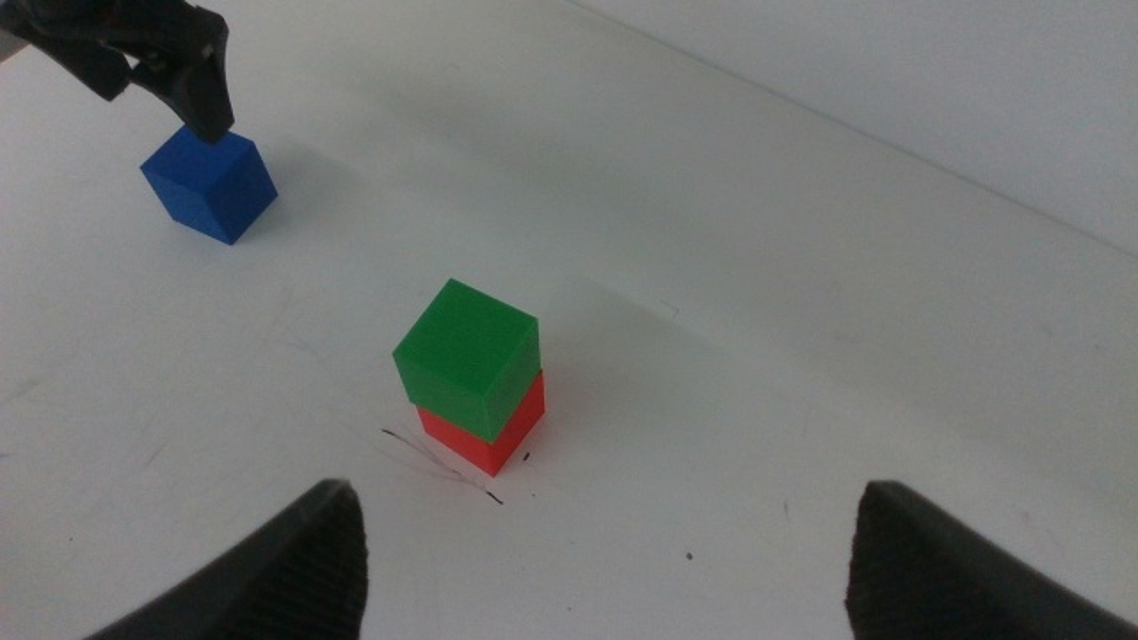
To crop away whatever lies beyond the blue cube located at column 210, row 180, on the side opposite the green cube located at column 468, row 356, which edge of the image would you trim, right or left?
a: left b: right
a
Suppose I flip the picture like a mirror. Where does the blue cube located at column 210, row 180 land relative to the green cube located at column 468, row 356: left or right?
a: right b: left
a
